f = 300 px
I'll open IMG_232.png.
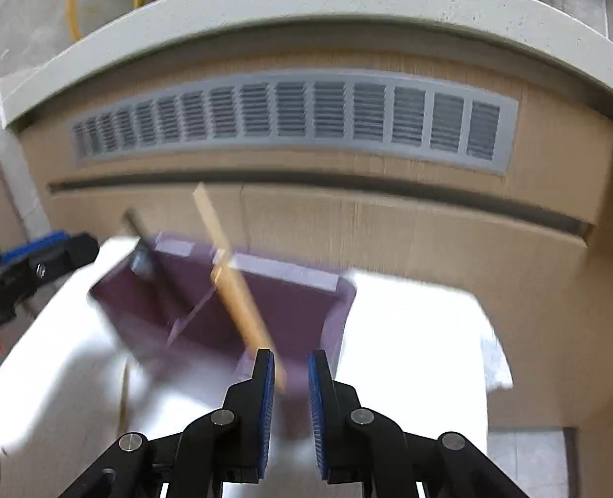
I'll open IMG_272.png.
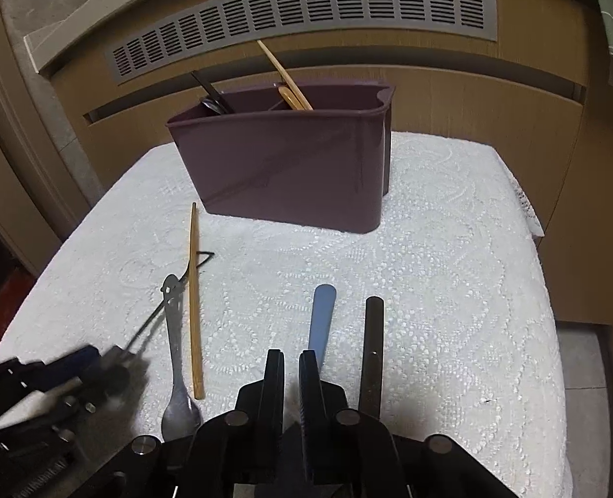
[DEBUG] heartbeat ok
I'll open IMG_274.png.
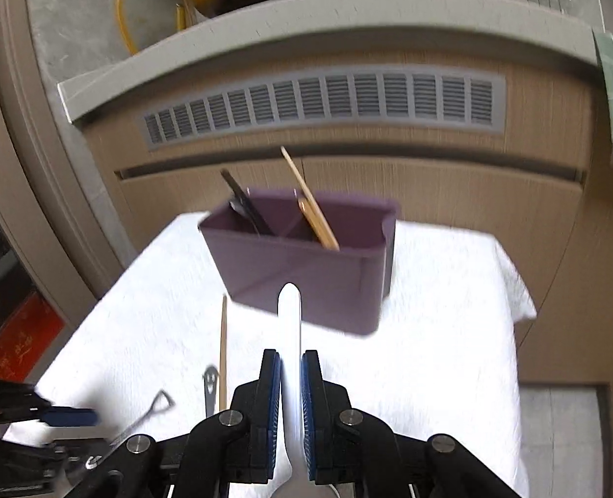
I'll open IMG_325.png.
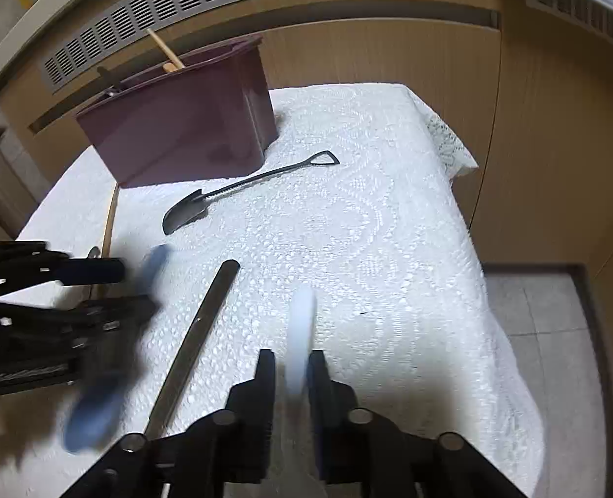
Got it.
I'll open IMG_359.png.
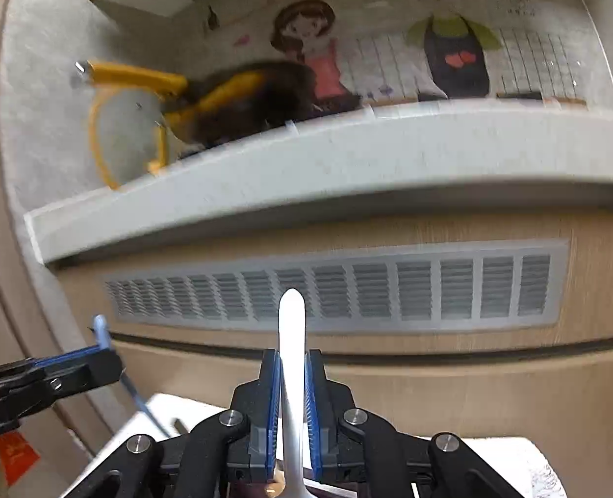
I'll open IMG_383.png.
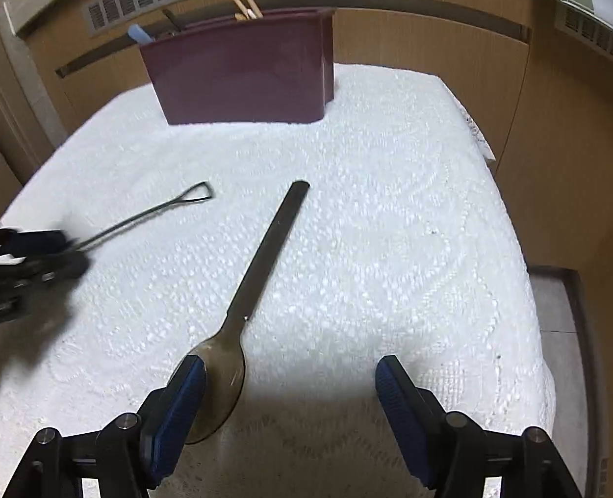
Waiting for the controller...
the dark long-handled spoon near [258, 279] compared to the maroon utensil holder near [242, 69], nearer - the dark long-handled spoon
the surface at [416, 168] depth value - 21.2 cm
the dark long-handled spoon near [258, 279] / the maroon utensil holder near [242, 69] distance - 19.4 cm
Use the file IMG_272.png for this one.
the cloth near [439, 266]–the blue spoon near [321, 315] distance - 9.8 cm
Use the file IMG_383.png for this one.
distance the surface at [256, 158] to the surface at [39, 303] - 20.4 cm
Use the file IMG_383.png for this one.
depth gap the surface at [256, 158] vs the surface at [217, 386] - 11.4 cm
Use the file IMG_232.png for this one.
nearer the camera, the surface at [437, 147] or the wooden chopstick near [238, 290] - the wooden chopstick near [238, 290]
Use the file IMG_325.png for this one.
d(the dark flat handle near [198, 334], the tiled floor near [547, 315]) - 84.0 cm
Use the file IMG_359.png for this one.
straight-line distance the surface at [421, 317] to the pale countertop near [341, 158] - 15.4 cm
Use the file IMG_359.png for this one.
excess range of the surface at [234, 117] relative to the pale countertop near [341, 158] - 25.2 cm
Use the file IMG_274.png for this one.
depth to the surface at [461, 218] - 40.9 cm
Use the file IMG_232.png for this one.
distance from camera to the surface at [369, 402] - 22.5 cm
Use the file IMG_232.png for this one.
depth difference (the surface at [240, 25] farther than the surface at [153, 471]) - 16.5 cm
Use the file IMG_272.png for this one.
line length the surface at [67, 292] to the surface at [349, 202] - 30.5 cm
